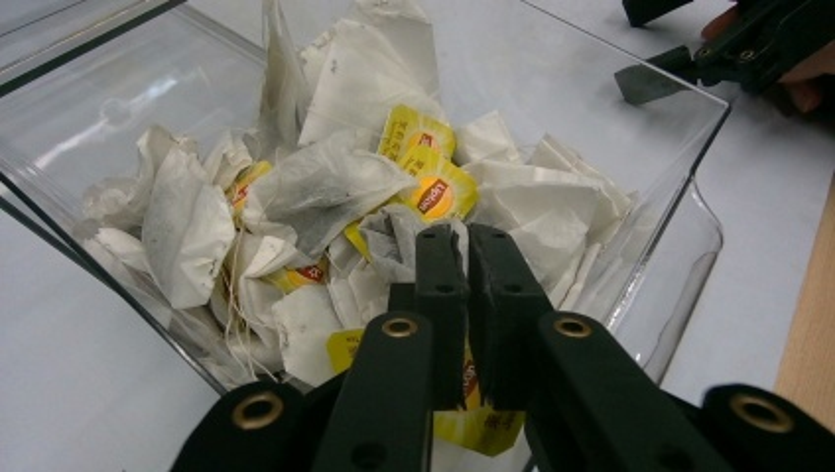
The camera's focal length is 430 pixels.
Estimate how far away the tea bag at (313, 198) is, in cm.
14.3
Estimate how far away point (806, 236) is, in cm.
21.9
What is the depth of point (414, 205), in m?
0.150
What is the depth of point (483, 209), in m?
0.148
